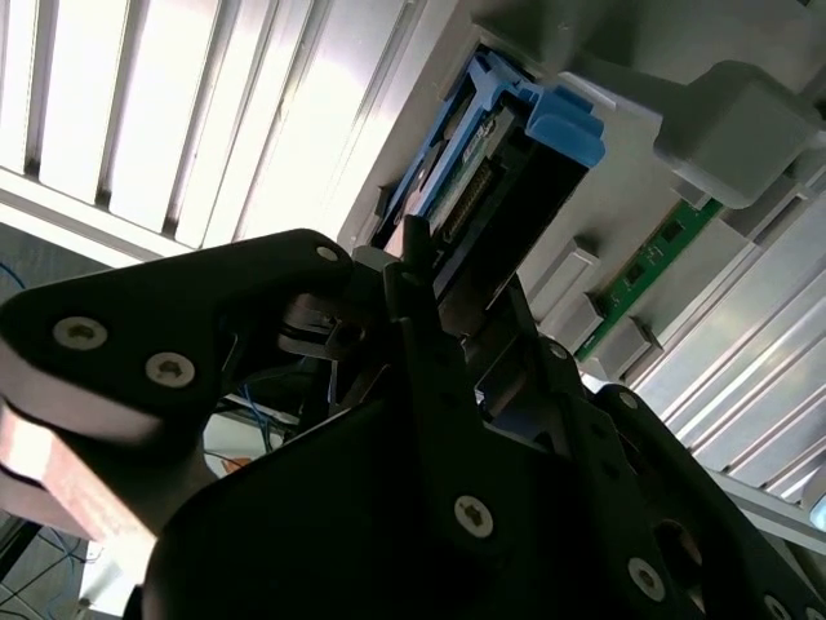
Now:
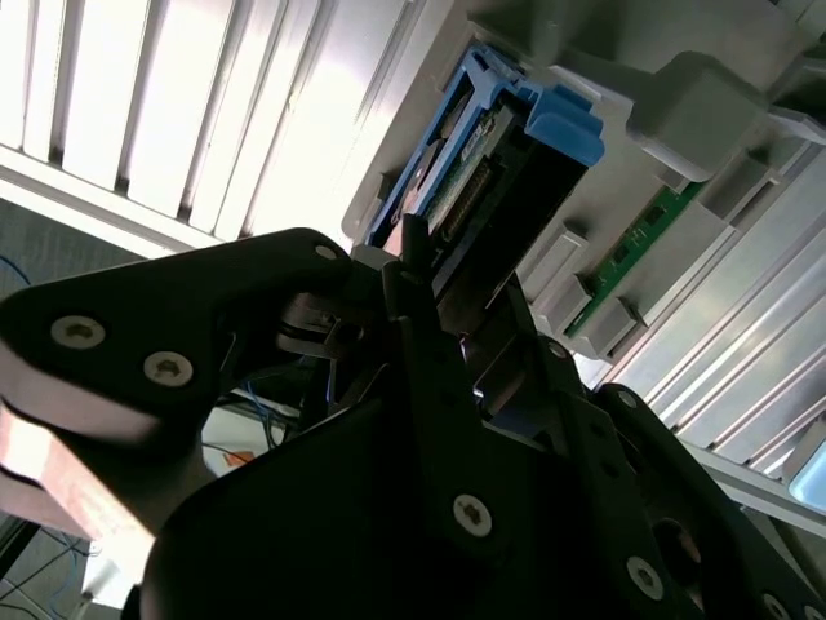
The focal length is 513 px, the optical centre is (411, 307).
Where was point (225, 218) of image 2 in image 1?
[213, 233]
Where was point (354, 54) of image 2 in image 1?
[350, 56]
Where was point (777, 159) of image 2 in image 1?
[803, 172]
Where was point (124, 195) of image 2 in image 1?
[105, 209]
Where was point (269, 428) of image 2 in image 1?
[267, 434]
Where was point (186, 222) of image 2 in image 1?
[172, 238]
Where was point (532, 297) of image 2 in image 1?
[540, 318]
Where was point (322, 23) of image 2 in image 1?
[315, 25]
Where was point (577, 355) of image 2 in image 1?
[586, 376]
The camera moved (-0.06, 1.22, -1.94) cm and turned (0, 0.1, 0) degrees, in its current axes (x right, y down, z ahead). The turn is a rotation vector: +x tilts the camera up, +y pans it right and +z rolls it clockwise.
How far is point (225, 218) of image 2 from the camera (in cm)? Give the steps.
Match in image 1: (213, 233)
Lens distortion: small
Without the rotation = (213, 233) rotated by (0, -0.1, 0) degrees = (212, 233)
Parallax in y = 233 - 218 = 15 px
Pixels from centre = 233 - 307 = -74 px
Depth = (focal length * move down - pixels from centre * move ahead) / parallax = (513 * 1.22 - (-74) * (-1.94)) / 15 = (625.86 - 143.56) / 15 = 482.3 / 15 = 32.2 cm
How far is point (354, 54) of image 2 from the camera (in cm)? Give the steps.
Match in image 1: (350, 56)
Lens distortion: small
Without the rotation = (350, 56) rotated by (0, -0.1, 0) degrees = (349, 56)
Parallax in x = 349 - 354 = -5 px, too small to triangulate
Depth ≈ 27.2 cm
